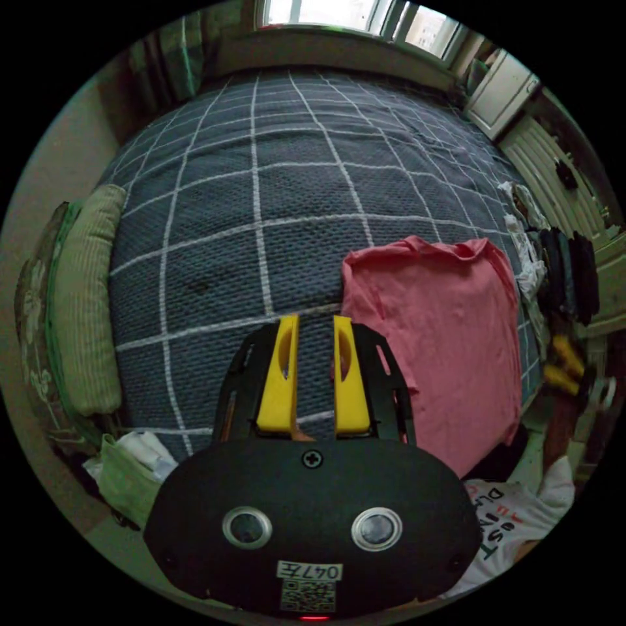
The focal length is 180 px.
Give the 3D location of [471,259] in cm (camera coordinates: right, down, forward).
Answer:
(30.5, -11.4, 27.3)

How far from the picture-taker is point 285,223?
10.04 inches

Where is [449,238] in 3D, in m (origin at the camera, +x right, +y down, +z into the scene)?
(0.280, -0.165, 0.306)

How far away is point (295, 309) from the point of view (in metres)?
0.238

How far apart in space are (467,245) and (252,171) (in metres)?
0.448

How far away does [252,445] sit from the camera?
49 millimetres

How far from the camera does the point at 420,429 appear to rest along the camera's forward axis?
0.234 meters

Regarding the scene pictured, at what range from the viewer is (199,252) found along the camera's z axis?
23.7 centimetres

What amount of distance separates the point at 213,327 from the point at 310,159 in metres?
0.358

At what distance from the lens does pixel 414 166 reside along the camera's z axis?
0.329 meters

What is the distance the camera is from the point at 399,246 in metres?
0.252

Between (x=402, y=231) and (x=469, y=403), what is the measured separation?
346 millimetres

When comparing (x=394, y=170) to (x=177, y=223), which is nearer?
(x=177, y=223)

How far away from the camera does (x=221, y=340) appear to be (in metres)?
0.226

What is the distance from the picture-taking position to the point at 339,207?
26.7 centimetres

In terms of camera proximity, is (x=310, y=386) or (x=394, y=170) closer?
(x=310, y=386)

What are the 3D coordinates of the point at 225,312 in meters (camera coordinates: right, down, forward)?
(-0.124, -0.006, 0.232)

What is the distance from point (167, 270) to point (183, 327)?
100 mm

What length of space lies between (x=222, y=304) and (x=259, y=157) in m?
0.309

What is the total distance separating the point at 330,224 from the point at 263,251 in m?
0.109
